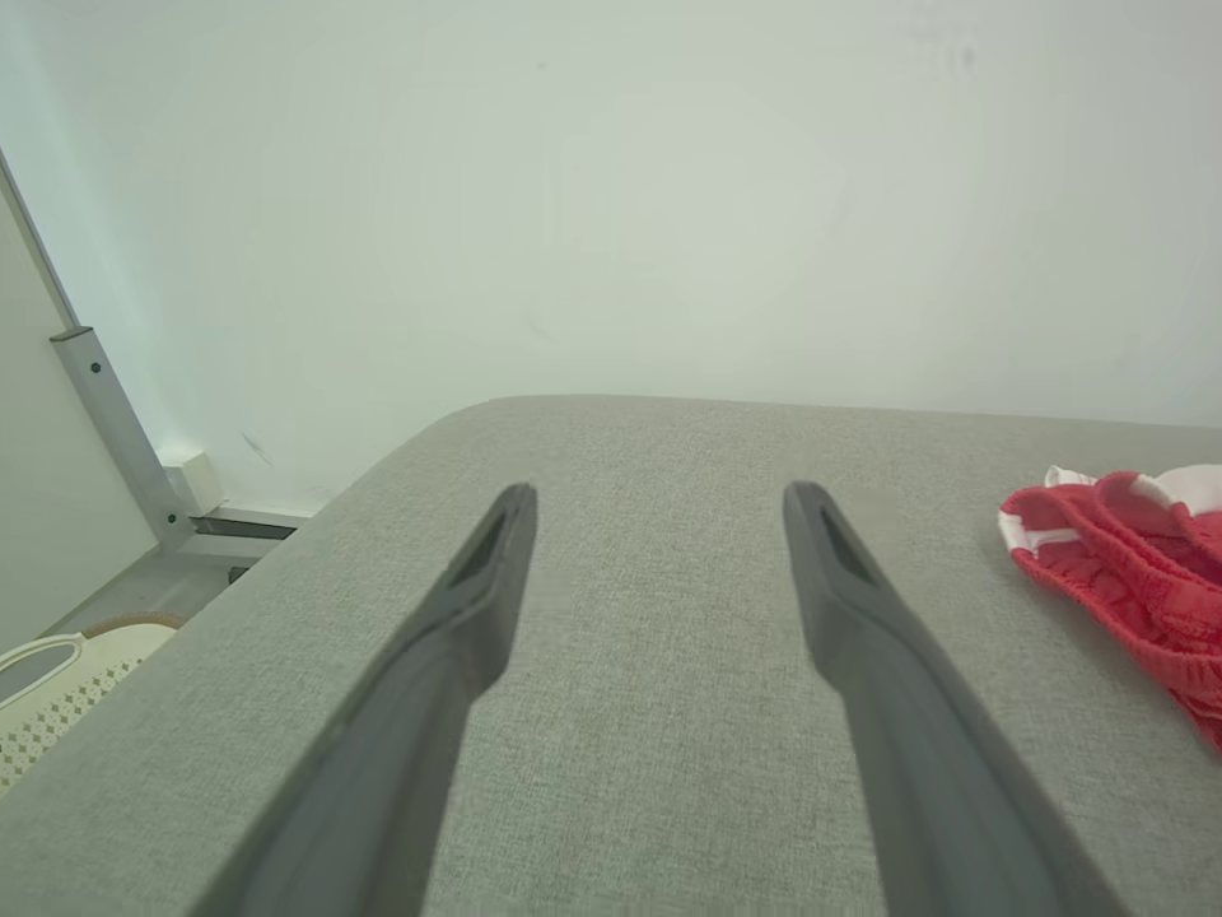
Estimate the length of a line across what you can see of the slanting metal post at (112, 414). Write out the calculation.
Physical size: about 31.0 cm
Endpoints: (69, 330), (180, 547)
Size in the image = sqrt((180 - 69)^2 + (547 - 330)^2) = 244 px
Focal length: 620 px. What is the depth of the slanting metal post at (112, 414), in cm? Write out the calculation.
Depth = focal length * physical size / size in the image = 620 * 31.0 / 244 = 78.8 cm
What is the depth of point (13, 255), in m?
0.673
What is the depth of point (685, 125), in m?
0.564
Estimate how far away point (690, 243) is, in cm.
61.1
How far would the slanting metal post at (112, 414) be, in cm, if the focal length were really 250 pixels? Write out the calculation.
Depth = focal length * physical size / size in the image = 250 * 31.0 / 244 = 31.8 cm
